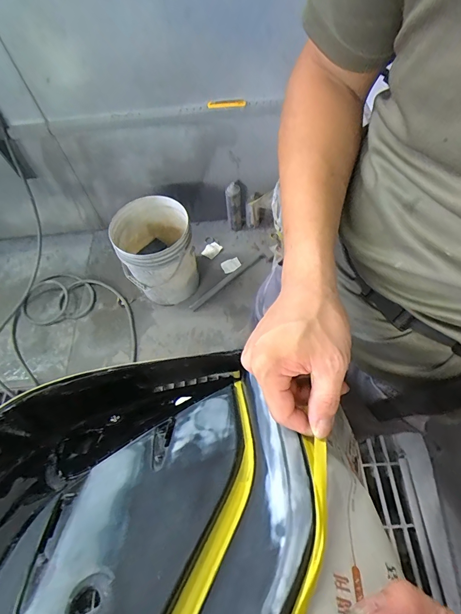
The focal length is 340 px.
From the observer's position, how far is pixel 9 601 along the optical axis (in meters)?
0.220

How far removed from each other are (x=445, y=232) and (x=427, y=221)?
1.5cm

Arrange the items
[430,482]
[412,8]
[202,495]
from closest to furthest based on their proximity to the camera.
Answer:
[412,8] → [202,495] → [430,482]

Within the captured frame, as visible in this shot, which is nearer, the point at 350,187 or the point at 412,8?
the point at 412,8

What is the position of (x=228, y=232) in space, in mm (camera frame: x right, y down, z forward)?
(-11, -364, 1651)

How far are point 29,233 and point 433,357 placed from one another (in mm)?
1608

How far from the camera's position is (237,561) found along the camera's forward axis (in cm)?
22.2

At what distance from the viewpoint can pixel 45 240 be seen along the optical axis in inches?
59.76

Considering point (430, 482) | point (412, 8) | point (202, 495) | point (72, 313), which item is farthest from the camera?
point (72, 313)

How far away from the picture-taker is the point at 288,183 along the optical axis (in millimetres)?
328

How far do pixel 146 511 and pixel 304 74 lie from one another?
0.416 m

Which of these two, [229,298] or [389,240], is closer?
[389,240]

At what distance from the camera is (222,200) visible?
164.1 centimetres

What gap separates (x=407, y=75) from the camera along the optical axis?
0.221 m

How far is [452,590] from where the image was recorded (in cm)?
87.8

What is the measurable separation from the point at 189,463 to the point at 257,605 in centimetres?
11.8

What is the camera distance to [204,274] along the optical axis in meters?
1.522

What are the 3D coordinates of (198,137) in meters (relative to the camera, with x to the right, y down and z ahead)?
(-0.135, -0.710, 1.427)

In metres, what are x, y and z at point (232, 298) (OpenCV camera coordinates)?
(0.007, -0.039, 1.475)

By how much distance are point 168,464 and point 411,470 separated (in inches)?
41.28

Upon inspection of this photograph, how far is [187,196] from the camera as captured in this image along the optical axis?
4.957 feet

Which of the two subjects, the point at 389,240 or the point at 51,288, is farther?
the point at 51,288

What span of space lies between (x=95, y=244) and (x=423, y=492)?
5.216 feet
